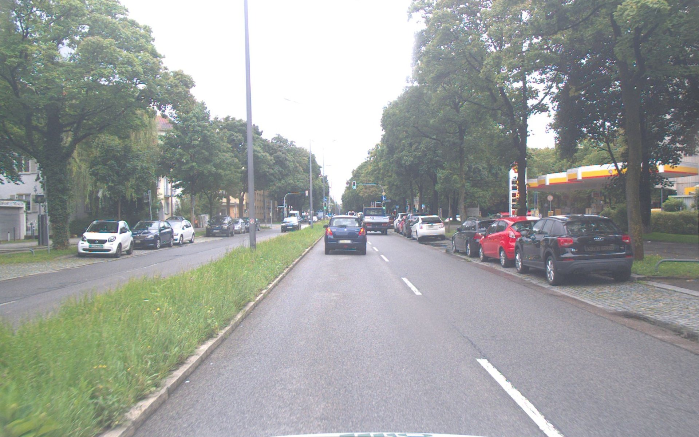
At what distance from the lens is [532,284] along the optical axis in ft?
44.1

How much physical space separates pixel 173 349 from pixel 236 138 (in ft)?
194

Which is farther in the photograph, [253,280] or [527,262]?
[527,262]

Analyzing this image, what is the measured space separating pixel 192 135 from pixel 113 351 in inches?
1783

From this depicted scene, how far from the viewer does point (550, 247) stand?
13.1 meters

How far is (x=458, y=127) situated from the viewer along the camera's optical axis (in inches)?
1482

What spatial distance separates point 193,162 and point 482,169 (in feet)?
84.6

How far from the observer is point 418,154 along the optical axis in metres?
44.2

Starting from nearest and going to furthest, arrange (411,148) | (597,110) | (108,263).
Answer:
(108,263), (597,110), (411,148)

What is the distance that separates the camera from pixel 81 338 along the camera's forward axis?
4579mm

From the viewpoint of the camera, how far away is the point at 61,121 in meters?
26.9

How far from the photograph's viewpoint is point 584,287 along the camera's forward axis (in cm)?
1268

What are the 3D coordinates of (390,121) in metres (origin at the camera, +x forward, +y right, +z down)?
(36.47, 2.20, -5.50)

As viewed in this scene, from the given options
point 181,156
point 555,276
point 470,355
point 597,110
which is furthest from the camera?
point 181,156

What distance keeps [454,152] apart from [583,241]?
24.3m

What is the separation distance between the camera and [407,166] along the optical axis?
45.1 m

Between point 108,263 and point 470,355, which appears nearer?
point 470,355

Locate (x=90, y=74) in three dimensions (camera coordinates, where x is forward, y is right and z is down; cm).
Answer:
(2679, -1206, -610)

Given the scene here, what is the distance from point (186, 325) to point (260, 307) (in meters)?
3.34

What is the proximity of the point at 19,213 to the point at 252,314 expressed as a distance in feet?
133

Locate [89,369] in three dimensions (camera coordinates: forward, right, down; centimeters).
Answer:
(412, -186, 103)

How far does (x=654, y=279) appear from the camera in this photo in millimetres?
13204
